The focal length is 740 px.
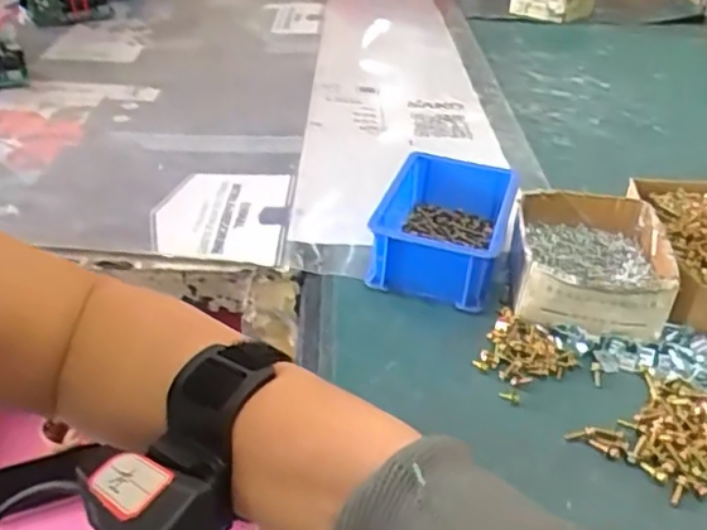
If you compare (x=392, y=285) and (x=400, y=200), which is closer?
(x=392, y=285)

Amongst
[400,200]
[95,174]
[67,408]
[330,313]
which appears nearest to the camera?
[67,408]

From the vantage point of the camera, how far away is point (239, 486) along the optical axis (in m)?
0.285

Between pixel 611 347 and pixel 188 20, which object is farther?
pixel 188 20

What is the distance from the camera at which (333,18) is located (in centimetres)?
129.9

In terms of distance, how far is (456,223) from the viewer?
0.633 m

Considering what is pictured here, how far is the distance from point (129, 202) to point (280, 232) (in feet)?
0.472

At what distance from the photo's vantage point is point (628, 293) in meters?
0.500

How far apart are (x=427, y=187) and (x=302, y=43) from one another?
0.484m

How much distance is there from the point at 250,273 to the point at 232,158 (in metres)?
0.196

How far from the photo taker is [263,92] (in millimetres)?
897

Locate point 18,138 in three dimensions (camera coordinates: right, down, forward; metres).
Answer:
(-0.341, -0.129, 0.753)

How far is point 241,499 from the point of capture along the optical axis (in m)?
0.288

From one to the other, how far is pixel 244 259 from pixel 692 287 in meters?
0.333

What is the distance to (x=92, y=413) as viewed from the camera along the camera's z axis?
0.331m

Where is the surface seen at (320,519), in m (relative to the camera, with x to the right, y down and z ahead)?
(-0.012, 0.092, 0.268)

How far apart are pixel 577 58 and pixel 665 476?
2.610ft

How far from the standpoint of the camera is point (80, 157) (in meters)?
0.731

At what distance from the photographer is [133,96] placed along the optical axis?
33.91 inches

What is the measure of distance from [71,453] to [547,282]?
0.689 m

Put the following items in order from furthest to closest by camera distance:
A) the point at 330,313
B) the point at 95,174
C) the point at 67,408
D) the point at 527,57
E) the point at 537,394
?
the point at 527,57
the point at 95,174
the point at 330,313
the point at 537,394
the point at 67,408

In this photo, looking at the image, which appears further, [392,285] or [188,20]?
[188,20]

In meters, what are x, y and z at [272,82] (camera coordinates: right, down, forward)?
(-0.101, -0.227, 0.921)
